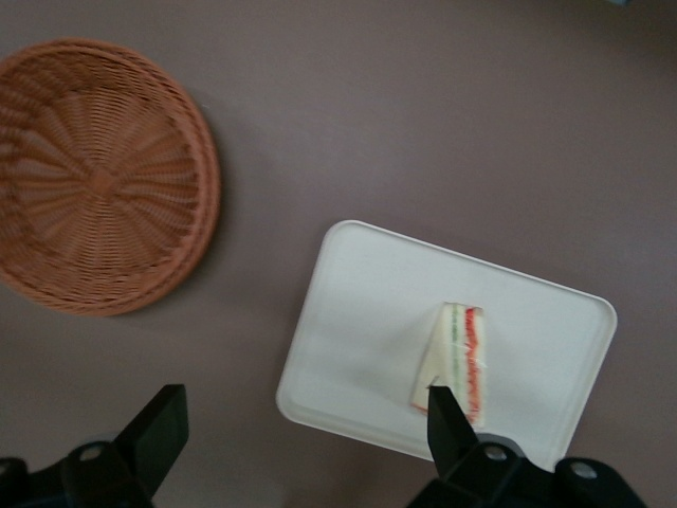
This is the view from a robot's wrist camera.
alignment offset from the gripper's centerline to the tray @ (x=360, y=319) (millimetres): 37 right; 79 down
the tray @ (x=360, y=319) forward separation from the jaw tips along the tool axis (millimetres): 339
